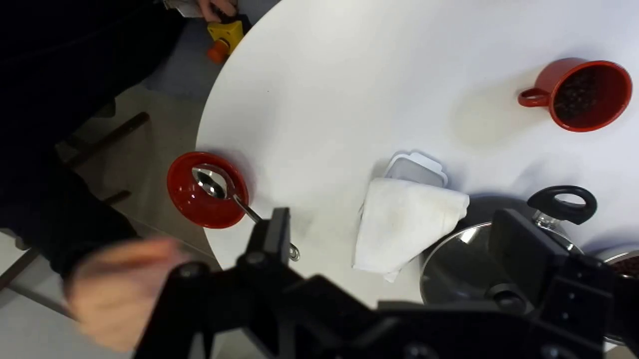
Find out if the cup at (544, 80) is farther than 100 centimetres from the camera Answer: Nope
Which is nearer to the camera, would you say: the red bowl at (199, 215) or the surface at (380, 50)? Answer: The surface at (380, 50)
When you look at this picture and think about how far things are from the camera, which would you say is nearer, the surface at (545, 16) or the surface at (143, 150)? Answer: The surface at (545, 16)
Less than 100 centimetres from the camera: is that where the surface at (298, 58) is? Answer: Yep
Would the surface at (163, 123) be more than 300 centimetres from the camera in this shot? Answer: Nope
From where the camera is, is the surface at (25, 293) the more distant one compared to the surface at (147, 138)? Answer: Nope
